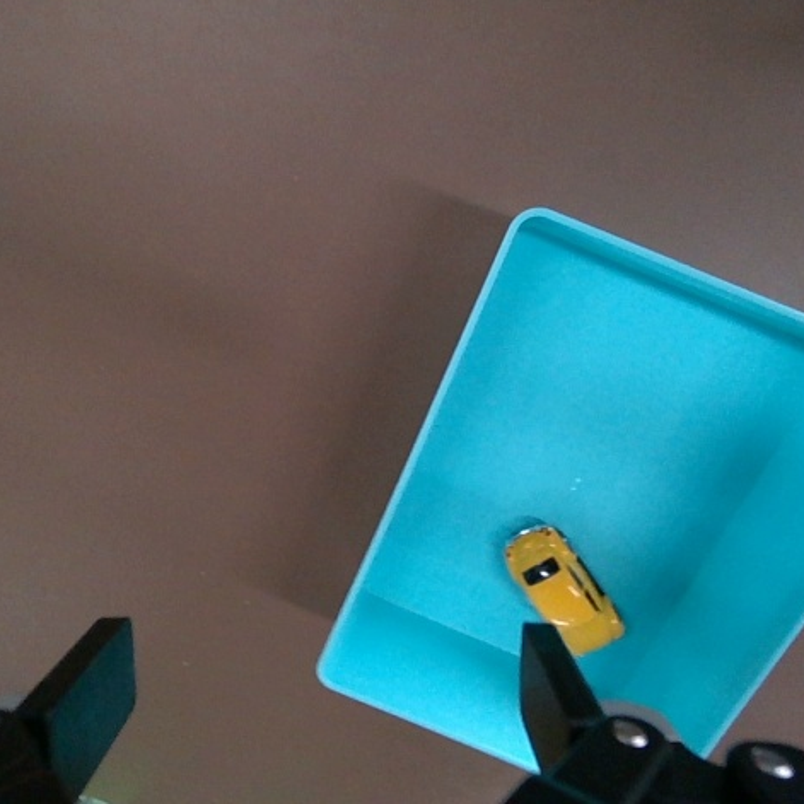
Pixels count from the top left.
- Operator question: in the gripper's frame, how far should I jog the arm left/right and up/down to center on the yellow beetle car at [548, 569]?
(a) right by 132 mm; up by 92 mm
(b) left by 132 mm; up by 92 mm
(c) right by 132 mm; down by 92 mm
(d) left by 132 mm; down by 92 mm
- (c)
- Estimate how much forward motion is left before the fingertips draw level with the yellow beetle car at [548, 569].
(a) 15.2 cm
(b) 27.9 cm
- (b)
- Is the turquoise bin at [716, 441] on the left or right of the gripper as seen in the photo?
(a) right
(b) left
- (a)
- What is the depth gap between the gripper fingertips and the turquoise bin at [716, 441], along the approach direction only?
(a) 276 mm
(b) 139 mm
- (a)
